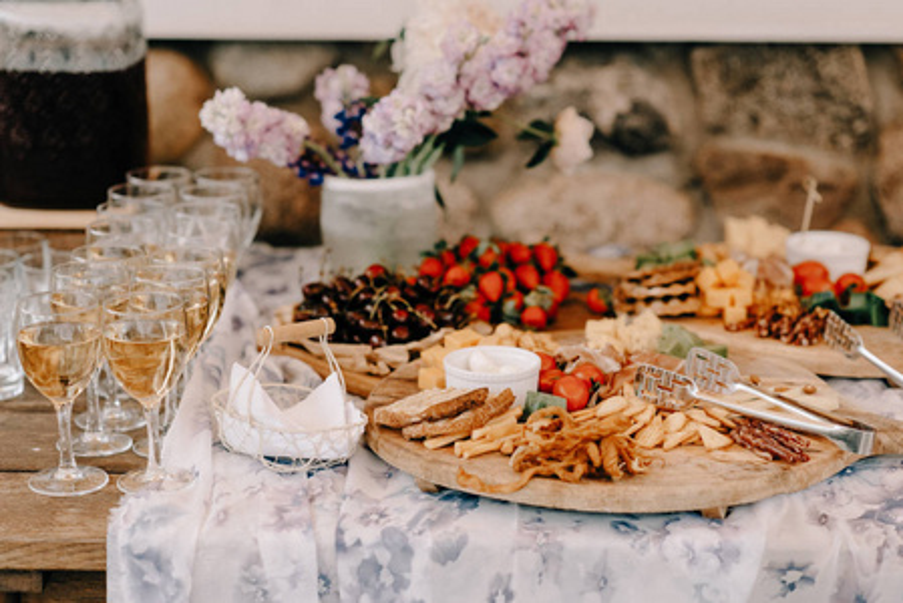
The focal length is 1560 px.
The z-distance from the camera to the pile of strawberries at pixel (503, 278) is 1.8 m.
Checking the wine glass at pixel (61, 374) against the flower vase, the one with less depth is the wine glass.
At full length, the wine glass at pixel (61, 374) measures close to 0.2 m.
